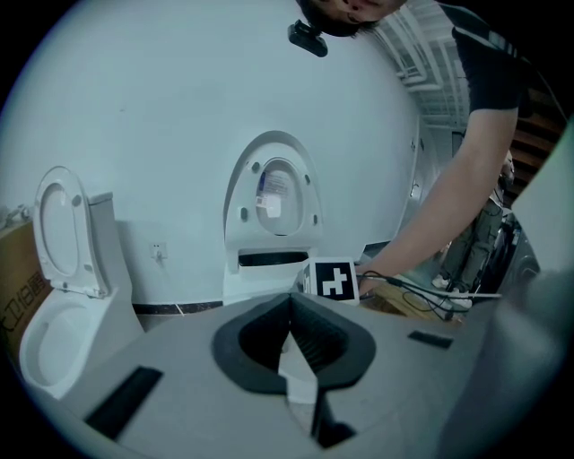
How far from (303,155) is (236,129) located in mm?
306

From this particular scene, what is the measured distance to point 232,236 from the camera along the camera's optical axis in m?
0.406

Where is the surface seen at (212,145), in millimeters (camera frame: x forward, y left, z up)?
(445, 300, 327)

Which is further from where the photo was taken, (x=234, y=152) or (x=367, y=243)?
(x=367, y=243)

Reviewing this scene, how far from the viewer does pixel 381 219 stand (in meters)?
1.241

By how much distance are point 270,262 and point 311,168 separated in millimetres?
440

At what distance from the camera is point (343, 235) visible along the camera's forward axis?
1.005 meters

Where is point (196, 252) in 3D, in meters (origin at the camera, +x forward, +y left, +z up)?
(0.568, 0.434, -0.115)

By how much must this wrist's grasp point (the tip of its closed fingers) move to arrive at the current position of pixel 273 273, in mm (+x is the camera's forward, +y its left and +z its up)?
(382, 62, -118)

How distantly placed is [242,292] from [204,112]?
69.0cm

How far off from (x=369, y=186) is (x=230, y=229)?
1.050 meters

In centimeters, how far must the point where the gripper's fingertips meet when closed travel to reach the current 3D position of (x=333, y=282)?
7.3

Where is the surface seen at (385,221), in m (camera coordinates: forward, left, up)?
(1.304, -1.065, 0.071)

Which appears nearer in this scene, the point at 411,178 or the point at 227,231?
the point at 227,231

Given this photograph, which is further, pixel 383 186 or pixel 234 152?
pixel 383 186

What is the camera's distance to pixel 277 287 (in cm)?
47.9

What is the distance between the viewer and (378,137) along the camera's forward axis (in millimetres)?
843

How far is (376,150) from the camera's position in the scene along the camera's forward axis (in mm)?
873

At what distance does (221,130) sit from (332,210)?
0.741 m

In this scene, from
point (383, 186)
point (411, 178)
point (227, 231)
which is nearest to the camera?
point (227, 231)

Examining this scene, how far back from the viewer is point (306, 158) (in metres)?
0.561

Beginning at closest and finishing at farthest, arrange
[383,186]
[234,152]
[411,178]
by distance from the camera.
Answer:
1. [234,152]
2. [383,186]
3. [411,178]

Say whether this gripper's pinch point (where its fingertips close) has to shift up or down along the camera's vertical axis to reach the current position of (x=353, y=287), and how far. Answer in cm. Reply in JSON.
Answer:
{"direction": "down", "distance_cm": 2.4}

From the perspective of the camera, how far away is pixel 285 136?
511 millimetres

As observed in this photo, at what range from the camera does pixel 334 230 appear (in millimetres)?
931

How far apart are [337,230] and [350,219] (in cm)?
14.5

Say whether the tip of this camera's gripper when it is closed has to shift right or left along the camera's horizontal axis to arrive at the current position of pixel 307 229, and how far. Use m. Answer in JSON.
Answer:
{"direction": "right", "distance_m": 0.068}
